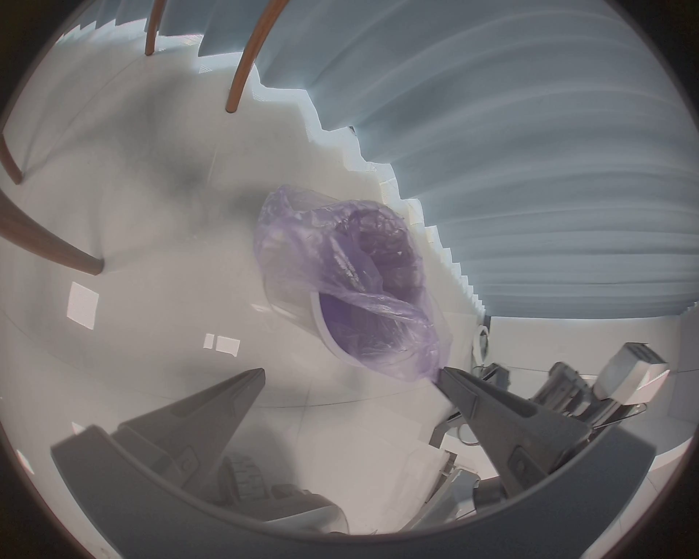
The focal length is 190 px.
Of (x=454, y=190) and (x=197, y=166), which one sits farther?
(x=454, y=190)

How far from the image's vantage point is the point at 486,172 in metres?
0.426

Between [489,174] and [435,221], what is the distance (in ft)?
1.102

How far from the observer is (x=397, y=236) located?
32.2cm

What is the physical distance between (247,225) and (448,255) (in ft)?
3.505

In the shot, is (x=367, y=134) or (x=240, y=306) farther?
(x=367, y=134)

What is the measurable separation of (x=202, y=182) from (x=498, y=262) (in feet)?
4.145

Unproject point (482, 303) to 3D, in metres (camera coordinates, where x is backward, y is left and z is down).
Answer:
(-1.548, -1.254, 0.218)

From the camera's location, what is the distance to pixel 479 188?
1.801 ft

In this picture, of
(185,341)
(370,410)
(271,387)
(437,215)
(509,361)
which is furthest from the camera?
(509,361)

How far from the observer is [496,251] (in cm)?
80.5

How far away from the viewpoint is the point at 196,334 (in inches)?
10.97

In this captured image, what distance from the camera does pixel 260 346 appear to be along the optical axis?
1.182 ft

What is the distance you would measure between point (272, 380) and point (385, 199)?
667 mm

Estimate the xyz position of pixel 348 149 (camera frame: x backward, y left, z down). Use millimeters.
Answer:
(-537, 2, -424)

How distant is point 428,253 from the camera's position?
864 mm

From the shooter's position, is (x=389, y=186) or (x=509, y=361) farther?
(x=509, y=361)

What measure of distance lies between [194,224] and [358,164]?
509 millimetres

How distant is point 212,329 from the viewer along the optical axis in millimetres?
300

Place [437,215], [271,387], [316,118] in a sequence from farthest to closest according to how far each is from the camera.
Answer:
[437,215] > [316,118] > [271,387]

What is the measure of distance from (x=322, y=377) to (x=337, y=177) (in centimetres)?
55.8

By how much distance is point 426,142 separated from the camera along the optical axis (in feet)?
1.513

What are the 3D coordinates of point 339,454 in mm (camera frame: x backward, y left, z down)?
(-492, 33, 586)
